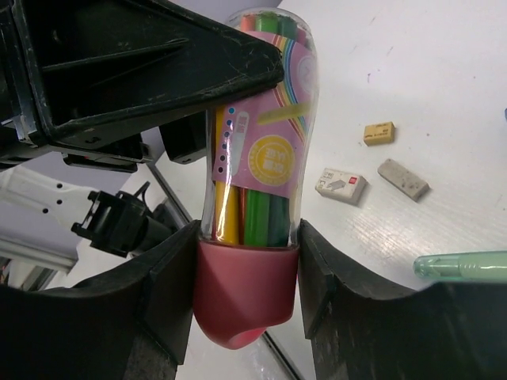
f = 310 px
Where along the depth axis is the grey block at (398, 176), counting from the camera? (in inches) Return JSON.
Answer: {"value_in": 12.8}
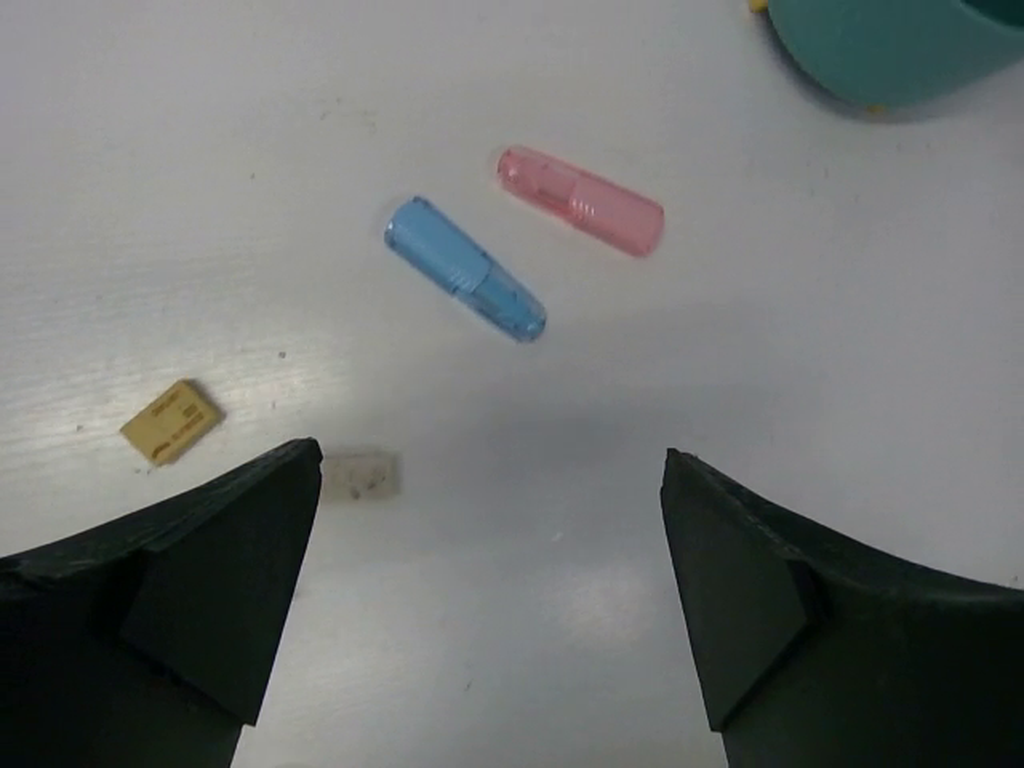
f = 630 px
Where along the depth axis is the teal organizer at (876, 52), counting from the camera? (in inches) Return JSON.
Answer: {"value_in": 11.2}
